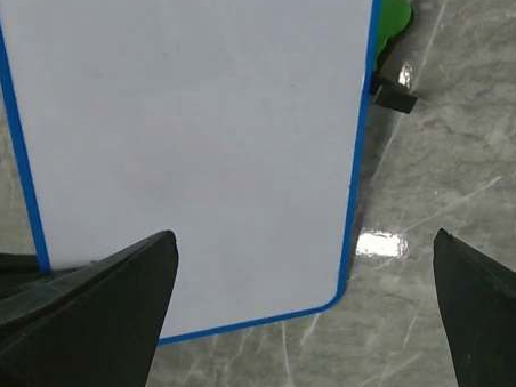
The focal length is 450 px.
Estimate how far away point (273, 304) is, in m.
0.354
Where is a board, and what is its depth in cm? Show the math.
Position in the image: (184, 57)
Endpoints: (9, 129), (362, 129)
Apparent size = 362 - 9 = 353 px
Actual size ~ 20.7 cm
Distance = focal length * actual size / apparent size = 450 * 20.7 / 353 = 26.4 cm
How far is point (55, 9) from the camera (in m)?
0.212
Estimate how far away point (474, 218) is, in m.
0.334
